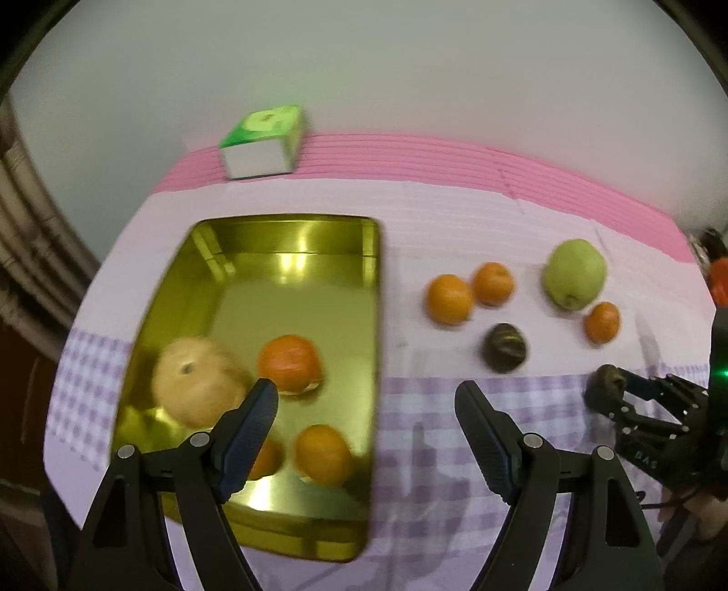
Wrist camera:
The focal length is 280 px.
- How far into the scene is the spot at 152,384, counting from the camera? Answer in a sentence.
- It's 16.7 centimeters away.
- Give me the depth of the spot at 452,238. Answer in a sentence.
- It's 27.1 centimeters away.
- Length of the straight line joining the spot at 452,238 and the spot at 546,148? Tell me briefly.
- Roughly 33.4 centimeters in a straight line.
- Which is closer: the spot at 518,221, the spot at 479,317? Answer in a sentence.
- The spot at 479,317 is the nearer one.
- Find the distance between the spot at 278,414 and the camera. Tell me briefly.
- Close to 18.0 centimeters.
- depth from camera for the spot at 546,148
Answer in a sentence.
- The depth is 36.4 centimeters.
